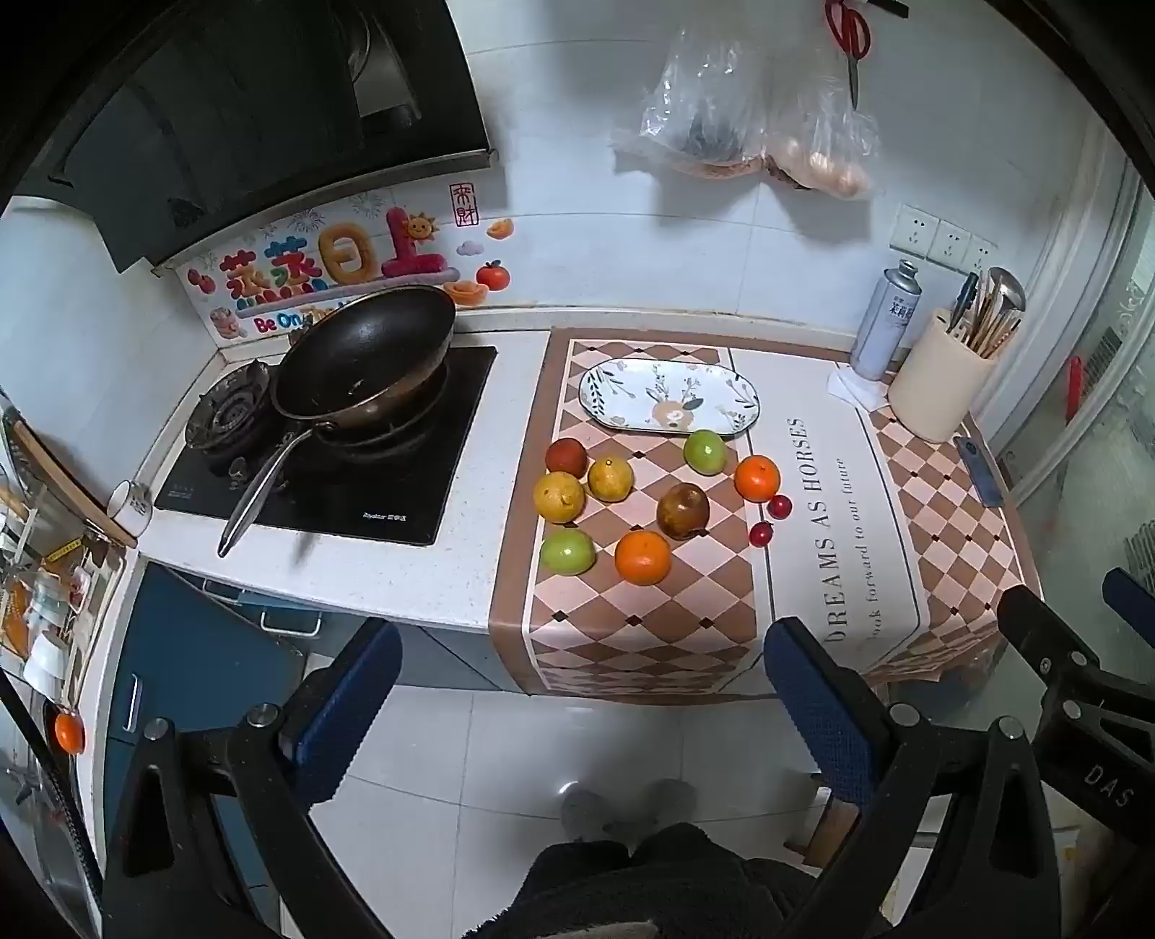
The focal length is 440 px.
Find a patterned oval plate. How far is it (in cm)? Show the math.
Pixel: (623, 392)
Endpoints: (579, 389), (758, 404)
Size in the image = sqrt((758 - 579)^2 + (404 - 389)^2) = 180 px
Actual size: about 28.3 cm
Distance from the camera = focal length * actual size / size in the image = 440 * 28.3 / 180 = 69.2 cm
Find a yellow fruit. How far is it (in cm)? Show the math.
Pixel: (559, 497)
Endpoints: (547, 473), (568, 520)
Size in the image = sqrt((568 - 547)^2 + (520 - 473)^2) = 51 px
Actual size: about 6.3 cm
Distance from the camera = focal length * actual size / size in the image = 440 * 6.3 / 51 = 54.4 cm
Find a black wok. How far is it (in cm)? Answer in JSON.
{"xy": [354, 366], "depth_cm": 67.7}
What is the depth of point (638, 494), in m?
0.587
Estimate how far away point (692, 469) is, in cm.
60.6
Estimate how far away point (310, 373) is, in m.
0.629
